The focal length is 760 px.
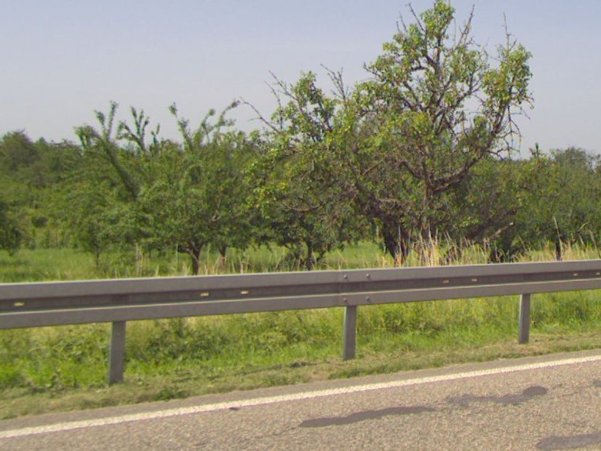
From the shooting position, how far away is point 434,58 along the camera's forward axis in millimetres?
12560

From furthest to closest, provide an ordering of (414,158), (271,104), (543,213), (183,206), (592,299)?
(543,213) > (183,206) > (271,104) > (414,158) > (592,299)

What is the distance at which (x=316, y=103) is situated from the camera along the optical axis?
42.3ft

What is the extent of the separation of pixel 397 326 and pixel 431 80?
486 cm

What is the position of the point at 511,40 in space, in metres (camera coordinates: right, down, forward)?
(3.47, -2.93, 12.01)

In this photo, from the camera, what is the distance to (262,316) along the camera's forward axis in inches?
334

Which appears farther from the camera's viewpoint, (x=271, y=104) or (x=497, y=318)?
(x=271, y=104)

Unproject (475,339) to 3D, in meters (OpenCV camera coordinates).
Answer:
(1.84, 1.14, 7.78)

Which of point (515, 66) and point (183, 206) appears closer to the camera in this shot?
point (515, 66)

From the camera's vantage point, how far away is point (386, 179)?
13.0 meters

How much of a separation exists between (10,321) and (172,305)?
1124 millimetres

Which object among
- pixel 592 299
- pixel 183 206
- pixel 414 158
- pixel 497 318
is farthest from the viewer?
pixel 183 206

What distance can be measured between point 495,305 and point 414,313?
60.4 inches

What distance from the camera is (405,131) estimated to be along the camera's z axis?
11143 mm

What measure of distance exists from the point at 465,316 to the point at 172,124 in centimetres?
1566

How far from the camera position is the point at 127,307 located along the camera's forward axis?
5.87 metres

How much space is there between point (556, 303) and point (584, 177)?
57.6 metres

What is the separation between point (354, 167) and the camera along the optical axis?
41.7ft

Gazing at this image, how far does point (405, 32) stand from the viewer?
41.6 feet

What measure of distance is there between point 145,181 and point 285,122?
27.6ft

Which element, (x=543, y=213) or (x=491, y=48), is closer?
(x=491, y=48)

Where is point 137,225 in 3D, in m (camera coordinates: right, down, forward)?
(-4.22, -0.03, 20.73)

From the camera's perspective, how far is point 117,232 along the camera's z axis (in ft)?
67.2
